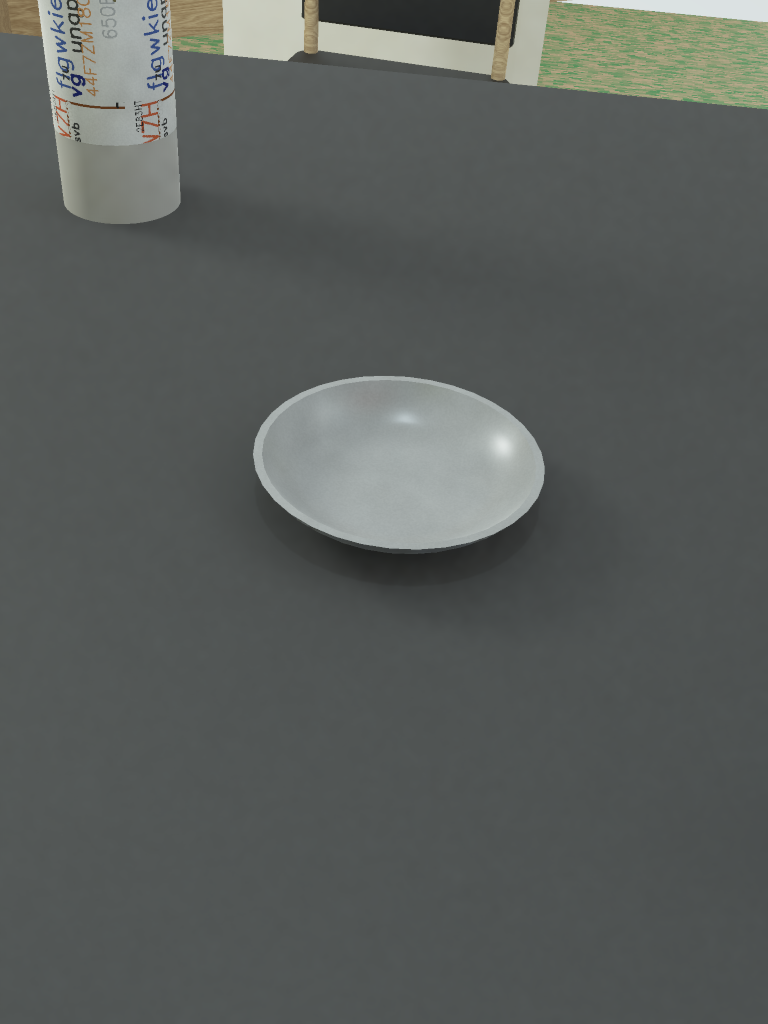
Please tell me the depth of the point at [259, 455] as seen from the camera. Use a full sentence.
The distance from the camera to the point at [259, 455] comes out to 36.3 cm.
Depth reading at the point at [71, 284]? Use a full sentence.
Measured from the camera, the point at [71, 284] is 48.6 cm away.
what is distance of the bowl at [398, 464] to the camera
Use a full sentence.
Along the camera's viewing axis, the bowl at [398, 464] is 38.8 cm out.
Tell me: the point at [317, 433] or the point at [413, 808], which is nearer the camera? Use a full sentence.
Looking at the point at [317, 433] and the point at [413, 808], the camera sits closer to the point at [413, 808].
Need depth of the point at [462, 458] from the camera. Use a full sentence.
In this image, the depth of the point at [462, 458] is roughly 39.3 cm.
Work out whether the point at [618, 22] or the point at [423, 539] is the more distant one. Use a full sentence.
Of the two, the point at [618, 22] and the point at [423, 539], the farther is the point at [618, 22].
Length of the straight line joining the point at [71, 284] and the bowl at [398, 464]? Reply in plain English.
Straight-line distance, the point at [71, 284] to the bowl at [398, 464]: 19.7 cm.
